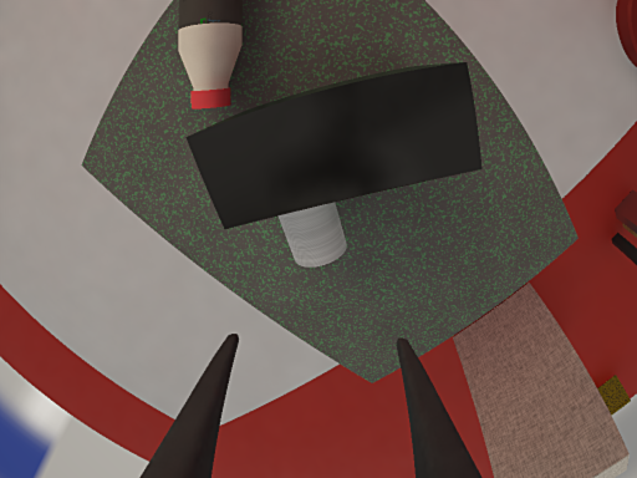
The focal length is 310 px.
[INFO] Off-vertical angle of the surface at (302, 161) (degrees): 90°
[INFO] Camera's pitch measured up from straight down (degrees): 29°
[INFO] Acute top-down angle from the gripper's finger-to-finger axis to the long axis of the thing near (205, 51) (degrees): 89°
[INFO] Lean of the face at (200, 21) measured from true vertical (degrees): 84°
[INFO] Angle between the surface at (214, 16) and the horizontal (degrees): 29°
